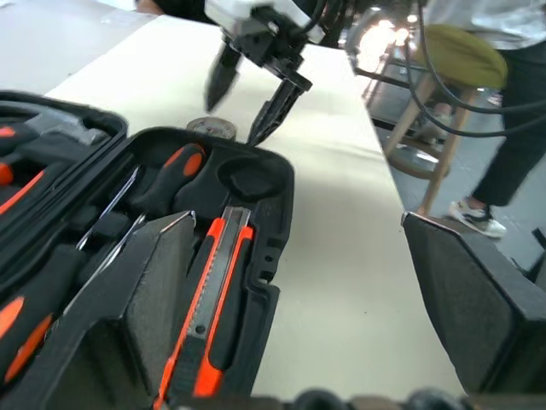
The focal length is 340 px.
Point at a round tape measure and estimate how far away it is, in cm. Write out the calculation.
Position in the image: (211, 125)
Edge pixels: (192, 121), (235, 132)
Apparent span = √((235 - 192)² + (132 - 121)²) = 44 px
True span ≈ 4.0 cm
Depth = focal length × true span / apparent span = 340 × 4.0 / 44 = 30.9 cm
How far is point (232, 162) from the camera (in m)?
0.27
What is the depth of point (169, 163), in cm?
26.4
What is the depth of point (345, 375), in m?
0.17
